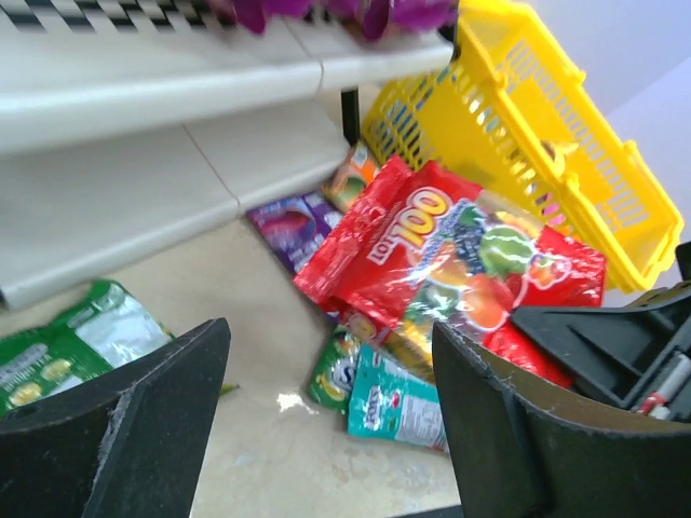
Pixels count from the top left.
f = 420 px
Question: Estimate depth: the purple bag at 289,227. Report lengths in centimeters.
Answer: 49.8

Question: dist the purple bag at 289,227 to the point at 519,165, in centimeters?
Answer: 29.0

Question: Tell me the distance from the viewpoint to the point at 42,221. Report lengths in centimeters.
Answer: 35.5

